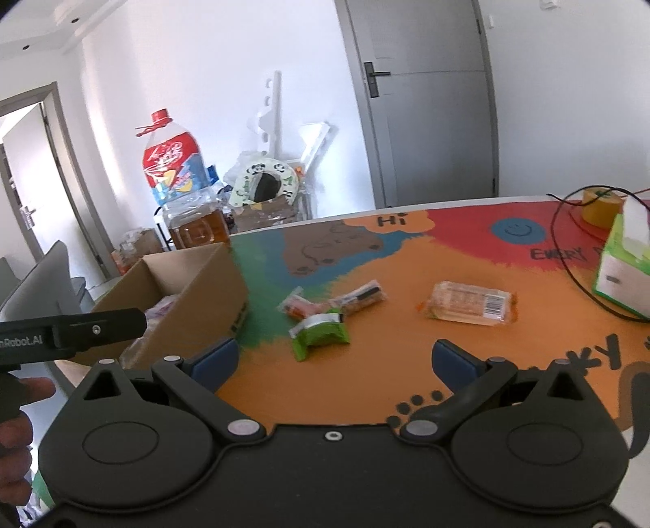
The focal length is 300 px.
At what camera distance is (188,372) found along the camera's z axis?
0.086 m

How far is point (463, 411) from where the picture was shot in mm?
61

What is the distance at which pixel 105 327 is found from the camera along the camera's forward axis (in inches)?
5.26

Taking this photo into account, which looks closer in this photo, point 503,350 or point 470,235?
point 503,350

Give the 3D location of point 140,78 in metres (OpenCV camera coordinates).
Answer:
(-1.477, -1.449, 1.631)

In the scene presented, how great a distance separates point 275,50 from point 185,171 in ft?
5.281

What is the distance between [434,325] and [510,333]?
0.275ft

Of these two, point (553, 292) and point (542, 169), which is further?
point (542, 169)

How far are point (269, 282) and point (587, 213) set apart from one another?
1.834 ft

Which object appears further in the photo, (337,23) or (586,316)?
(337,23)

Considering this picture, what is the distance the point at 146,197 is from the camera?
2212 millimetres

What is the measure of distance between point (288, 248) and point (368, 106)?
1.541 metres

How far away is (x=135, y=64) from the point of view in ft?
5.126

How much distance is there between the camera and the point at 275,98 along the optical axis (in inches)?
65.86

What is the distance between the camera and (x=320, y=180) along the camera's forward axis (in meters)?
1.999

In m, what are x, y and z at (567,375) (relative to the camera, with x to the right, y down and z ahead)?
(0.068, 0.032, 0.065)

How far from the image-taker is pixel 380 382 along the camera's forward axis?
10.31 inches

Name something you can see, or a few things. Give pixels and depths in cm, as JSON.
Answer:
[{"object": "green packet", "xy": [320, 333], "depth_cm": 30.2}]
